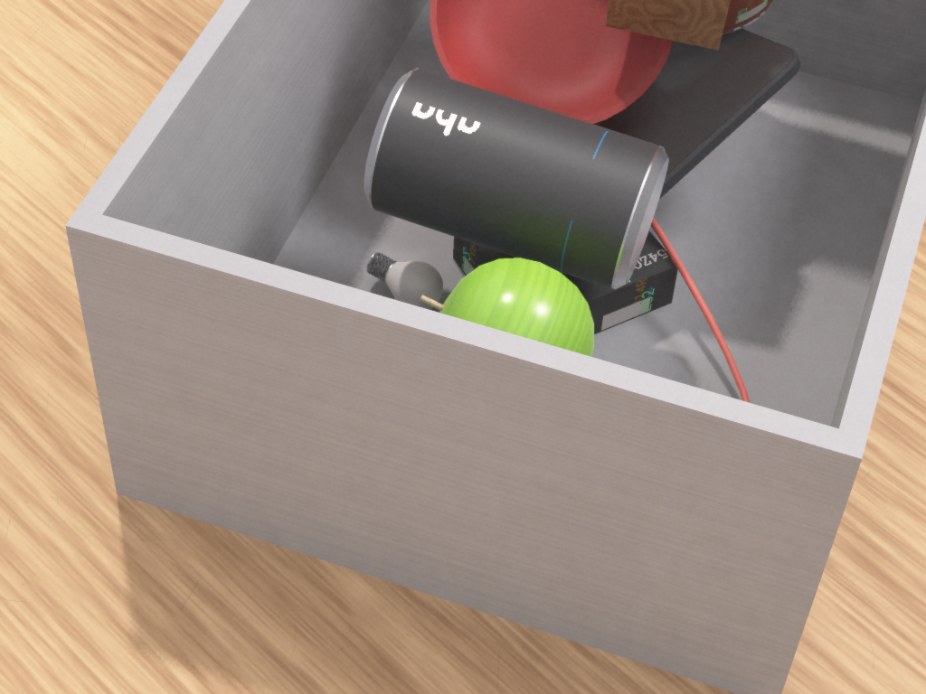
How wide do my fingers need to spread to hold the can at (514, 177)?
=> About 6.5 cm.
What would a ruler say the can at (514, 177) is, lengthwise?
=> About 12.4 cm.
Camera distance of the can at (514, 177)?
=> About 76.0 cm.
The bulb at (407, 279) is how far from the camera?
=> About 84.8 cm.
